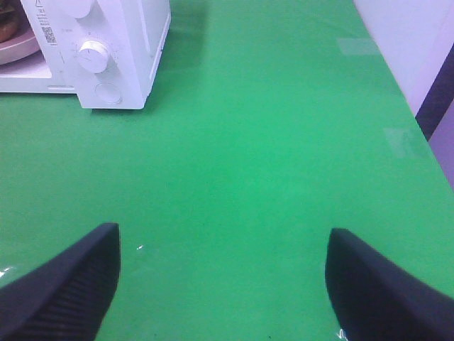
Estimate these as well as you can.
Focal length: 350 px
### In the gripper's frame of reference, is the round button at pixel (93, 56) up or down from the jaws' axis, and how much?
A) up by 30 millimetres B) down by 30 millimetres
A) up by 30 millimetres

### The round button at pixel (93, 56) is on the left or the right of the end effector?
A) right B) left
B) left

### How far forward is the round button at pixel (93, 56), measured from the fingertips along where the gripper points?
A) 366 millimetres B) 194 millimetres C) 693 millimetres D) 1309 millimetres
A) 366 millimetres

